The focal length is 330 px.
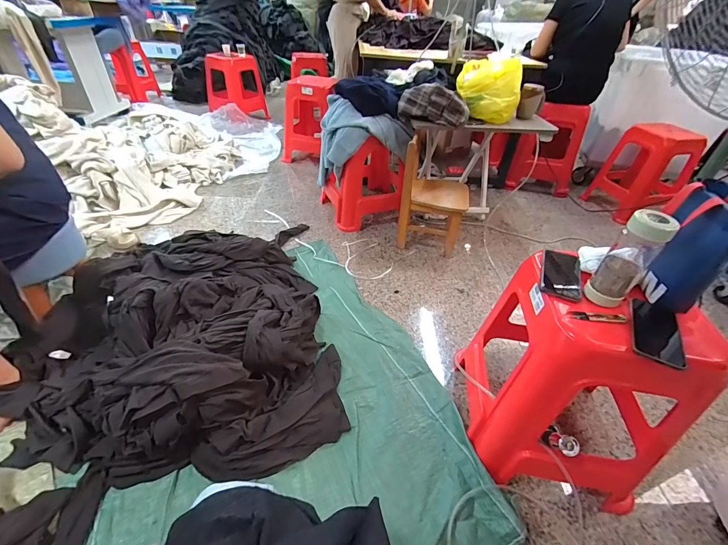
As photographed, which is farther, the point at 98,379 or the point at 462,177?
the point at 462,177

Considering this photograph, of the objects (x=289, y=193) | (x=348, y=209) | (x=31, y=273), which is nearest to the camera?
(x=31, y=273)

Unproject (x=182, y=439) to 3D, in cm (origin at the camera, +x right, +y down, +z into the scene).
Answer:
(-45.3, 41.7, 82.9)

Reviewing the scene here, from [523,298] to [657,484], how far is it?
2.174 ft

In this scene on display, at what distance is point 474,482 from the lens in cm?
82.0

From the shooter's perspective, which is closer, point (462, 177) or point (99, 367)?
point (99, 367)

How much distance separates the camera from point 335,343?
115.6cm

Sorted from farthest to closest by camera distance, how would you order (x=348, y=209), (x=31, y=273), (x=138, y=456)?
1. (x=348, y=209)
2. (x=31, y=273)
3. (x=138, y=456)

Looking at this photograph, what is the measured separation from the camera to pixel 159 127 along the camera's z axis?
198.3 centimetres

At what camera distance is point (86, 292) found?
3.568ft

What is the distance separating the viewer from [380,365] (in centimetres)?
109.5

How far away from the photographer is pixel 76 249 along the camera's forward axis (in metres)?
1.100

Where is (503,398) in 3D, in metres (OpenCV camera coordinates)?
(0.324, 0.292, 0.771)

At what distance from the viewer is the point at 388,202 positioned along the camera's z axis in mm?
1677

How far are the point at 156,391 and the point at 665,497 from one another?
4.300ft

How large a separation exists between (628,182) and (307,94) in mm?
1927

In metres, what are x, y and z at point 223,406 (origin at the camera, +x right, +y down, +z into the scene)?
(-0.338, 0.324, 0.802)

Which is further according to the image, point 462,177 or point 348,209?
point 462,177

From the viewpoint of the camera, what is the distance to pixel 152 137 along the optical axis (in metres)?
1.921

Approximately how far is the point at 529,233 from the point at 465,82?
2.777 feet

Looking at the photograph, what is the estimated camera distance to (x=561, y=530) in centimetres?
77.7

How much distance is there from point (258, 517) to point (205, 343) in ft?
1.765

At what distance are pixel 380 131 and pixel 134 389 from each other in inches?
48.99
